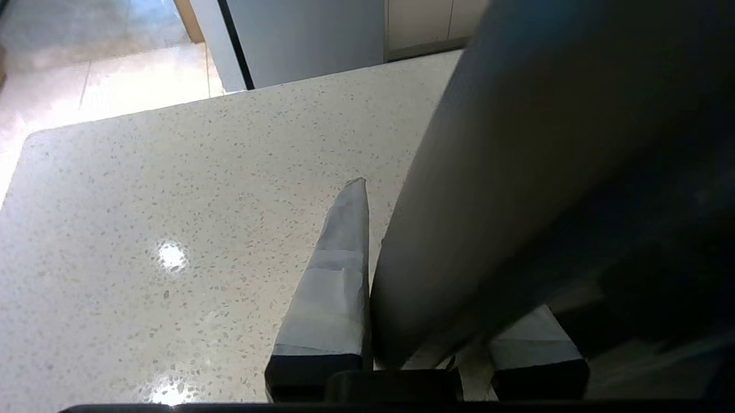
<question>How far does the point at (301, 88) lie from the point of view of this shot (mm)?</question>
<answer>It's 440 mm away.</answer>
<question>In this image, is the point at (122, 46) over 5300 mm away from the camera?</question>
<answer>Nope.</answer>
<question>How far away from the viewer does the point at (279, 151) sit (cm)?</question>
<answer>The camera is 37.7 cm from the point at (279, 151).</answer>
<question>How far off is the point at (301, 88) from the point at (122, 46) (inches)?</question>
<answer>About 92.9 in.</answer>
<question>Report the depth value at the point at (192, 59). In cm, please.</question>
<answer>It's 207.4 cm away.</answer>
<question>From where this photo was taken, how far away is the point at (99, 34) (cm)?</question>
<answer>I'd say 228.3 cm.</answer>
